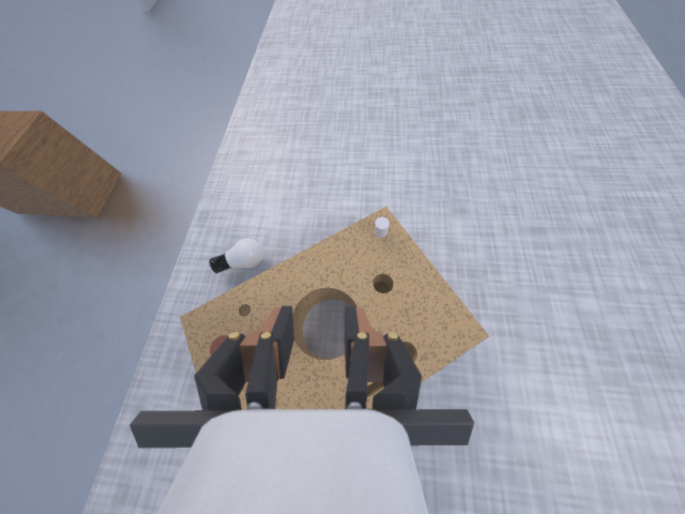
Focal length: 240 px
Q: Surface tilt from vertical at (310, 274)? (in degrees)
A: 90
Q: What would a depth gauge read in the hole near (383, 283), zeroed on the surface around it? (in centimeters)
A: 2.3
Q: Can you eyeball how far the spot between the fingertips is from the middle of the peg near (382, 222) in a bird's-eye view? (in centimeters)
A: 9.6
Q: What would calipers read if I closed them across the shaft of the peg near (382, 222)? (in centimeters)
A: 1.2
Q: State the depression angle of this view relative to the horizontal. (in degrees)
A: 67
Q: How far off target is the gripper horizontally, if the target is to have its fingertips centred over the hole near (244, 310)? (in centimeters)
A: 6.9
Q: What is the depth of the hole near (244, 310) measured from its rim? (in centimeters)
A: 0.5
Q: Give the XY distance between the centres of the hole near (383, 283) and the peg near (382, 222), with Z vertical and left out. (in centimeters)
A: 4.8
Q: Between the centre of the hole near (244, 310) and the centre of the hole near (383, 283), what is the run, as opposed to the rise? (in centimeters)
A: 11.4
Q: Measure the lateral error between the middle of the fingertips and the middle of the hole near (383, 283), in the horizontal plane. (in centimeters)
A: 5.8
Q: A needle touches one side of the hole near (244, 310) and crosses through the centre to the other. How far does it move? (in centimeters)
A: 1.0
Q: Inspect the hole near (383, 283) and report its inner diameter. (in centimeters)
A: 1.7
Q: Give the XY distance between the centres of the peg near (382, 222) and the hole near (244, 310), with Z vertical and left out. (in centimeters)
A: 13.2
